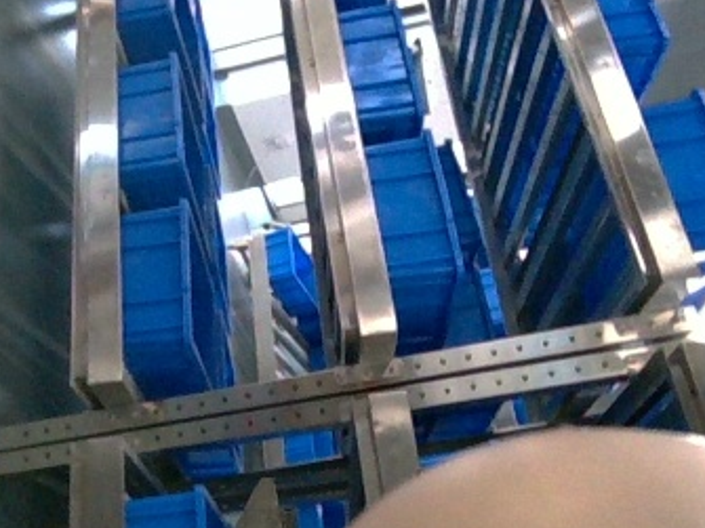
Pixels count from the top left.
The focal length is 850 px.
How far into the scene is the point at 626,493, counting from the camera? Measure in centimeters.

7.6 cm

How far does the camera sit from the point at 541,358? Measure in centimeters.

167.4 cm

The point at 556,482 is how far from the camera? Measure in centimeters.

7.8 cm

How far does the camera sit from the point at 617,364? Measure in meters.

1.644 m

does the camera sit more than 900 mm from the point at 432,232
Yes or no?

yes

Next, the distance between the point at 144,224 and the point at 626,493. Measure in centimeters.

179.8 cm

